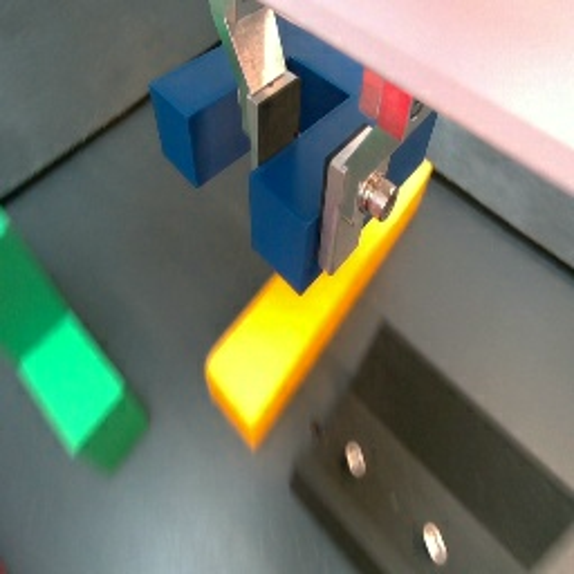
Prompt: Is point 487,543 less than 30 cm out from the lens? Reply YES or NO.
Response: YES.

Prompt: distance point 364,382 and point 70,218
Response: 24.2 cm.

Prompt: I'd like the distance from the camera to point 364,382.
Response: 21.5 cm.

